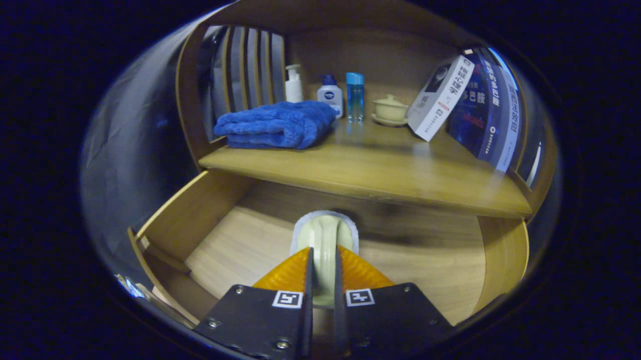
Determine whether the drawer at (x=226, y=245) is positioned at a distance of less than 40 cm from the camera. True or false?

True

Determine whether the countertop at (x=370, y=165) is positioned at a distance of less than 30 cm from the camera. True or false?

True

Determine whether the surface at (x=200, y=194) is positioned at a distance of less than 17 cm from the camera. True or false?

False

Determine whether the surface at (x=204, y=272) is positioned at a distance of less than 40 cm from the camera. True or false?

True

